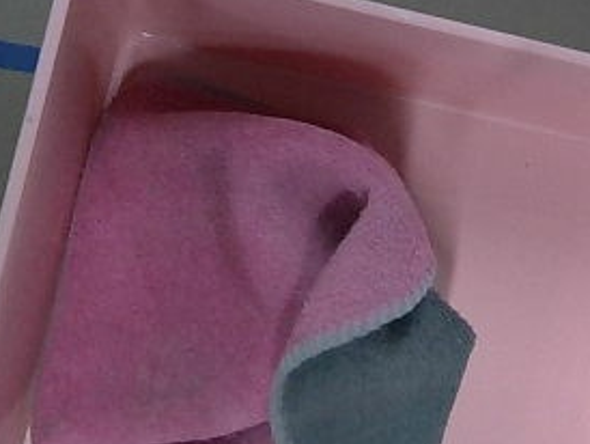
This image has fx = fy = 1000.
Estimate the camera's range to the dark pink cloth at column 199, row 307. A rough figure will do. Use a full sentence.
The photo places the dark pink cloth at column 199, row 307 at a depth of 14in.
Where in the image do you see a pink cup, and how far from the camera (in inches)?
There isn't a pink cup in this view.
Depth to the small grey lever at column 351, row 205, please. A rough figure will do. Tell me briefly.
I don't see a small grey lever.
